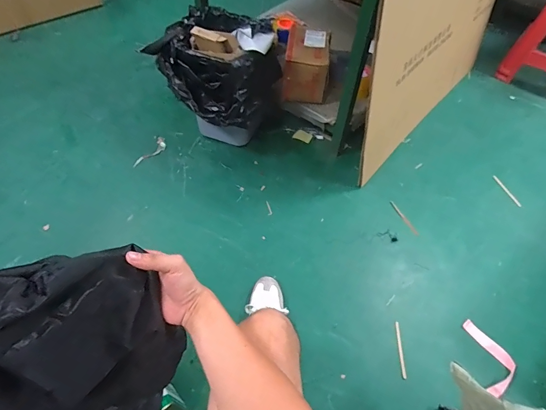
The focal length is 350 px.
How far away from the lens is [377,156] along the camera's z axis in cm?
129.4

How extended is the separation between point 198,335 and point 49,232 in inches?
36.53

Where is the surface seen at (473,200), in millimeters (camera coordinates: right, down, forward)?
(734, -17, 1295)

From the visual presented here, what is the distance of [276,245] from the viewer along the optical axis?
3.790 ft

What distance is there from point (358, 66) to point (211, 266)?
76.4 cm

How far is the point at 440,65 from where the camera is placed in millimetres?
1370

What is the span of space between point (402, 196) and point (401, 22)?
584 millimetres

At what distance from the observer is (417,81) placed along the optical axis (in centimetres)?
126.2

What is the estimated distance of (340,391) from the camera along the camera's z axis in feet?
3.009

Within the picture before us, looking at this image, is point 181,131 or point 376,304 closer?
point 376,304

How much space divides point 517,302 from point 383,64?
0.813 metres

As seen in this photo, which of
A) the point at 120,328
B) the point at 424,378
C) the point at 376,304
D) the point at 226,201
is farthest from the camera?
the point at 226,201

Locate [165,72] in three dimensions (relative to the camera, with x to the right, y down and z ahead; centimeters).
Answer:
(-35.6, -43.8, 117.4)

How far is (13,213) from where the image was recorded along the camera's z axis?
1.154m

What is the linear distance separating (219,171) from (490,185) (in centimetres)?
102.9

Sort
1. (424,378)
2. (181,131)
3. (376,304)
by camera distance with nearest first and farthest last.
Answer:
(424,378) → (376,304) → (181,131)

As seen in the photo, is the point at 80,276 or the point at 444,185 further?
the point at 444,185

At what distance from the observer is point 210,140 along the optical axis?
1390mm

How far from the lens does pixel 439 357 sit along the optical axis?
0.951 m

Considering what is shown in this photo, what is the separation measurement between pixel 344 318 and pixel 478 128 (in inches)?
41.45

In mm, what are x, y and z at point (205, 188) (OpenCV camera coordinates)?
(-245, -59, 1281)

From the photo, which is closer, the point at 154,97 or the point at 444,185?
the point at 444,185

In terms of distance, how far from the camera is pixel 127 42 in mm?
1657
